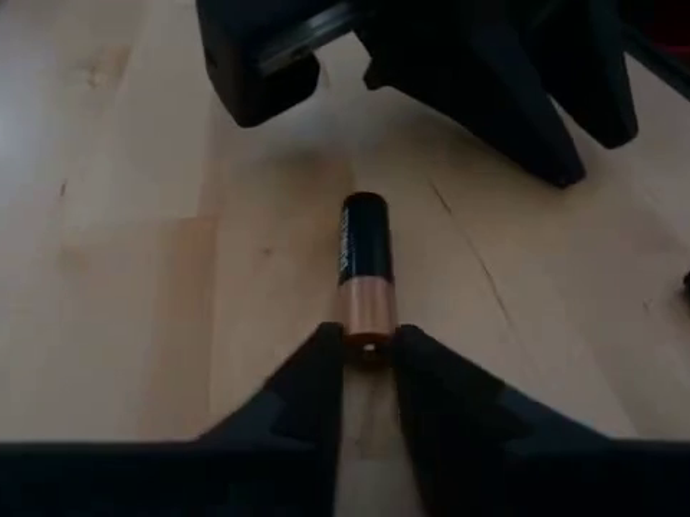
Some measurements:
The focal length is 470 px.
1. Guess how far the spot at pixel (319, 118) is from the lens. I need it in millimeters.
roughly 184 mm
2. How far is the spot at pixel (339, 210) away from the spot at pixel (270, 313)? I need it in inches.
roughly 1.7 in
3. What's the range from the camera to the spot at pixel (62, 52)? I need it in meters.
roughly 0.220 m
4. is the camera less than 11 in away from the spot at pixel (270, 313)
yes
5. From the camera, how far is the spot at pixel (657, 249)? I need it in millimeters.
roughly 141 mm
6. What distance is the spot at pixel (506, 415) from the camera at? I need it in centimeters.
roughly 6.4 cm
